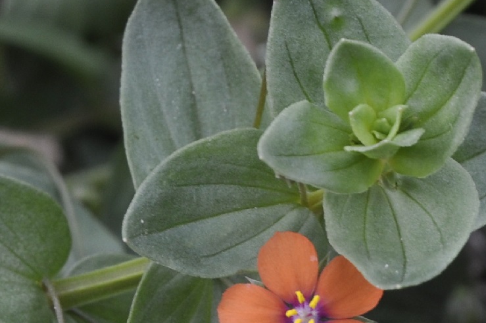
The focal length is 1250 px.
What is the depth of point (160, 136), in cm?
10.1
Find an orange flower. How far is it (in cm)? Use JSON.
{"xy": [302, 318], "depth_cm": 9.1}
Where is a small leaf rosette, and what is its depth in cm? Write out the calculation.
Position in the image: (379, 115)
Edge pixels: (268, 163), (479, 70)
Size in pixels = sqrt((479 - 268)^2 + (163 - 70)^2) = 231 px
True size ≈ 1.6 cm
Distance = focal length * true size / size in pixels = 1250 * 1.6 / 231 = 8.7 cm
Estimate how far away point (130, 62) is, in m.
0.101
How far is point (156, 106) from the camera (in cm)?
10.1
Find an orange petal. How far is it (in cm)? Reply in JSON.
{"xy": [289, 265], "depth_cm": 8.9}
